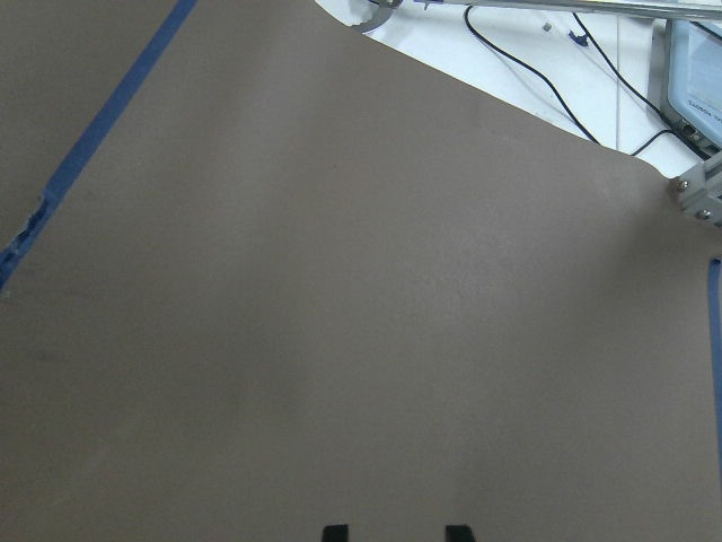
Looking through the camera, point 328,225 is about 29cm away.
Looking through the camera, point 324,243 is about 29cm away.
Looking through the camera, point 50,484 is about 20cm away.
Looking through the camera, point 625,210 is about 38cm away.
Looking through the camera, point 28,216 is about 24cm away.
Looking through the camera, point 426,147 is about 34cm away.
